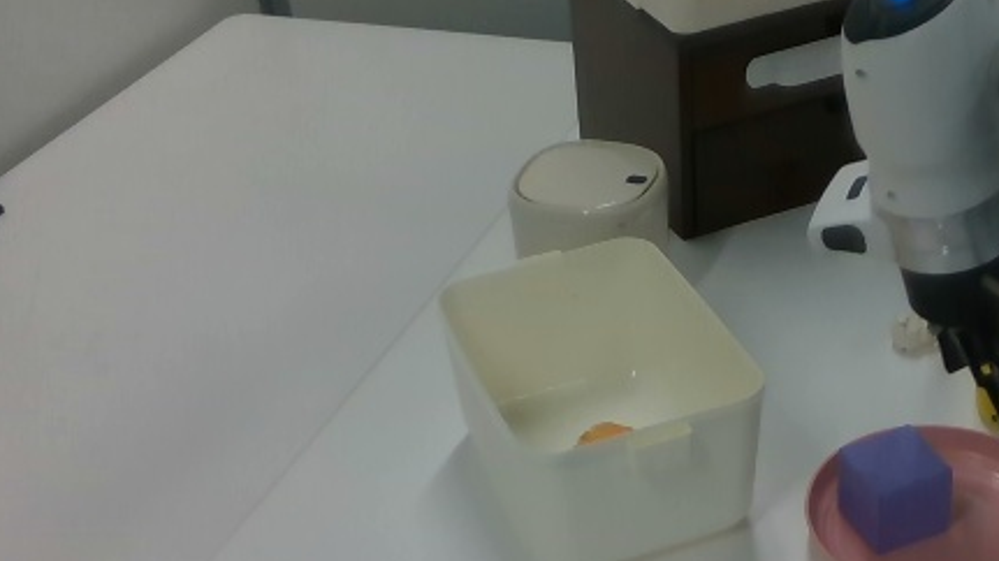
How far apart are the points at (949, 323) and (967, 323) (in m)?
0.012
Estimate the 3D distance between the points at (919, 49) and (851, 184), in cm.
15.7
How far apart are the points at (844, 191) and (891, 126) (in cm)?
11.4
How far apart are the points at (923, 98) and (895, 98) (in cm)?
1.5
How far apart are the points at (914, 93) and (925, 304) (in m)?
0.175
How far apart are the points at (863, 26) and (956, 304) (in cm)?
20.4
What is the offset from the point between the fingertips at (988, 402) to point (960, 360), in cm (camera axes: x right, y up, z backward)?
-1.3, 3.0, -2.9
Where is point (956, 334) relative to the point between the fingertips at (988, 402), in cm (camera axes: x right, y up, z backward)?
-4.1, 4.6, 7.2
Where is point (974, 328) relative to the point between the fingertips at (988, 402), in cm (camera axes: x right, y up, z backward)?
-3.7, 5.0, 10.3
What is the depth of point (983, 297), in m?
0.891
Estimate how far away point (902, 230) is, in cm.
85.7
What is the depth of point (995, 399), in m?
0.938
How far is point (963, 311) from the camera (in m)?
0.898
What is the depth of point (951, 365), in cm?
103.9
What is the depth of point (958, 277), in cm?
88.1
